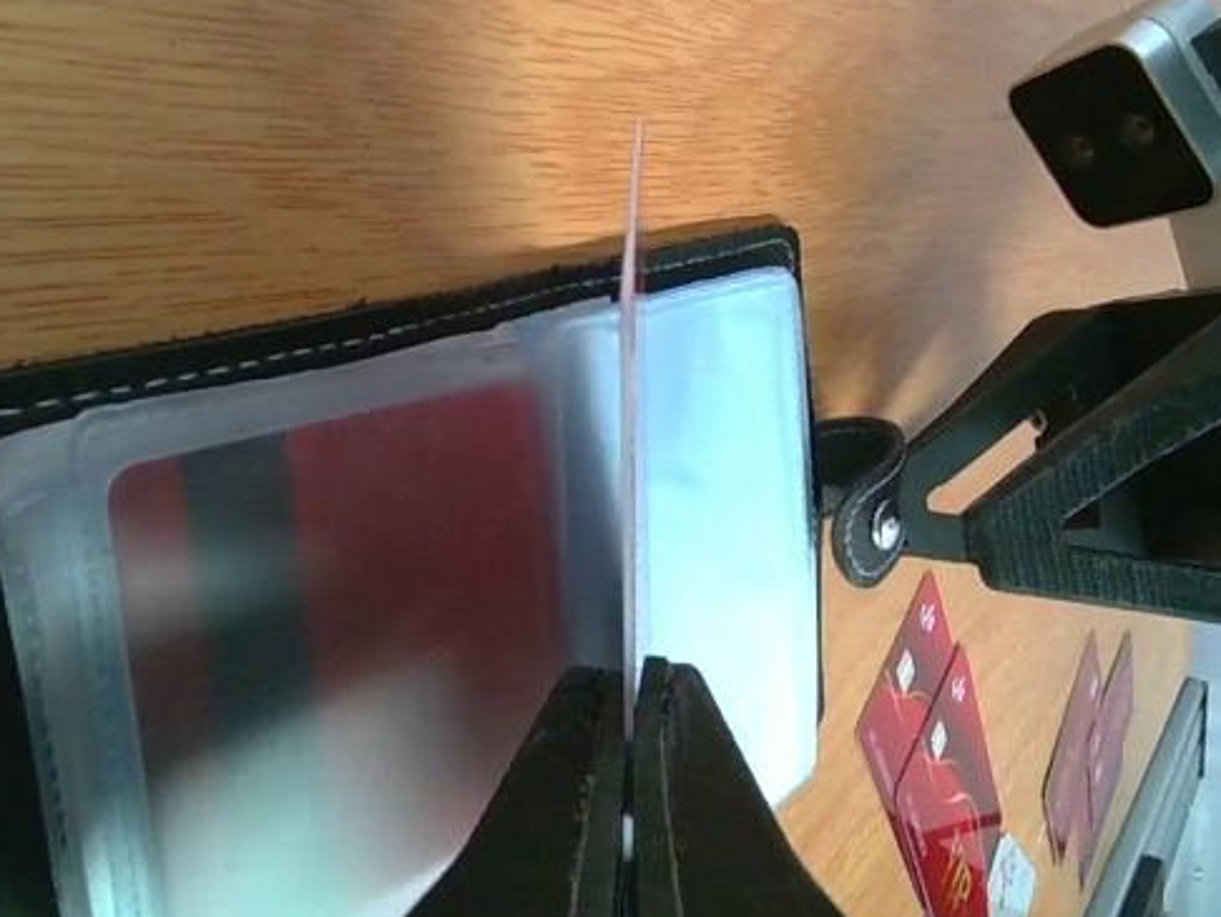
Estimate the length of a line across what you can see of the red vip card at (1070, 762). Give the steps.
True size ≈ 8.2 cm
Endpoints: (1062, 860), (1079, 665)
Size in the image = √((1079 − 1062)² + (860 − 665)²) = 196 px
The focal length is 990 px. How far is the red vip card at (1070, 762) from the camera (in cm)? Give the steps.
Depth = focal length × true size / size in the image = 990 × 8.2 / 196 = 41.4 cm
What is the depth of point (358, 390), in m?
0.11
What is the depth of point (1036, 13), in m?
0.31
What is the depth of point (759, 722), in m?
0.17
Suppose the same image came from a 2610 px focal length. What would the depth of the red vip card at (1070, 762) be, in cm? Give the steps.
Depth = focal length × true size / size in the image = 2610 × 8.2 / 196 = 109.2 cm
